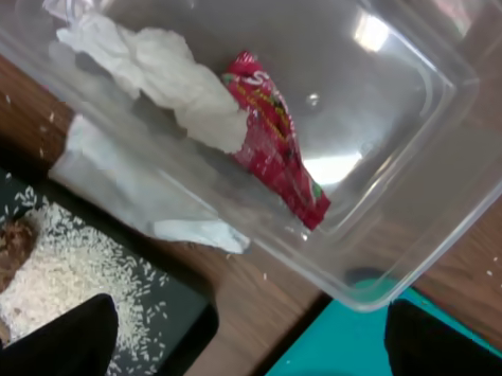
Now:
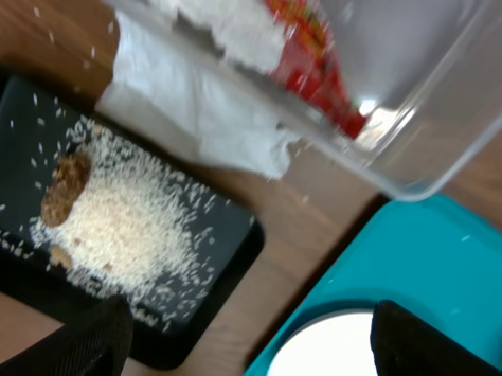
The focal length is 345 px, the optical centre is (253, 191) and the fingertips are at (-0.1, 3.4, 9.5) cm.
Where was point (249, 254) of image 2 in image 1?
[203, 334]
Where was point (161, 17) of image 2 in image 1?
[122, 97]
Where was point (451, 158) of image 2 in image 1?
[414, 261]
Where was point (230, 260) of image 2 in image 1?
[182, 338]
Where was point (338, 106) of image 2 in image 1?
[299, 193]
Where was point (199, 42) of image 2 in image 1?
[160, 122]
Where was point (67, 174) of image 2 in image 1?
[10, 243]
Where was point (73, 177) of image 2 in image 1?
[17, 246]
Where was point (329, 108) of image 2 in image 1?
[291, 195]
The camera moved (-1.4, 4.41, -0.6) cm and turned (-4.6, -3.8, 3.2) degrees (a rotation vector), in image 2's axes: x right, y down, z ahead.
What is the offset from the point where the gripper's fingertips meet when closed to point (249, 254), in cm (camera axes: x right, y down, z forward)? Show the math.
Match in image 1: (203, 334)
Lens distortion: small
Corrected for the turn = (203, 334) rotated by (4.6, 3.8, -3.2) degrees = (234, 304)
Shift in y = 304 - 254 = 50 px
Pixels from centre = 304 - 191 = 113 px
Depth = (focal length * move down - pixels from centre * move ahead) / shift = (345 * 4.41 - 113 * (-0.6)) / 50 = (1521.45 - (-67.8)) / 50 = 1589.25 / 50 = 31.8 cm
Right of the camera = (x - centre x) * depth / focal length = (249 - 253) * 31.8 / 345 = -0.4 cm
Down from the camera = (y - centre y) * depth / focal length = (254 - 191) * 31.8 / 345 = 5.8 cm
From the fingertips = (right, down, depth) - fingertips = (-0.4, 5.8, 31.8) - (-0.1, 3.4, 9.5) = (-0.3, 2.4, 22.3) cm
Between the fingers? no
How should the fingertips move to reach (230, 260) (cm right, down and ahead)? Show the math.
Match in image 1: (182, 338)
Lens distortion: small
Corrected for the turn = (182, 338) rotated by (4.6, 3.8, -3.2) degrees = (215, 308)
Shift in y = 308 - 260 = 48 px
Pixels from centre = 308 - 191 = 117 px
Depth = (focal length * move down - pixels from centre * move ahead) / shift = (345 * 4.41 - 117 * (-0.6)) / 48 = (1521.45 - (-70.2)) / 48 = 1591.65 / 48 = 33.2 cm
Right of the camera = (x - centre x) * depth / focal length = (230 - 253) * 33.2 / 345 = -2.2 cm
Down from the camera = (y - centre y) * depth / focal length = (260 - 191) * 33.2 / 345 = 6.6 cm
From the fingertips = (right, down, depth) - fingertips = (-2.2, 6.6, 33.2) - (-0.1, 3.4, 9.5) = (-2.1, 3.2, 23.7) cm
Between the fingers? no
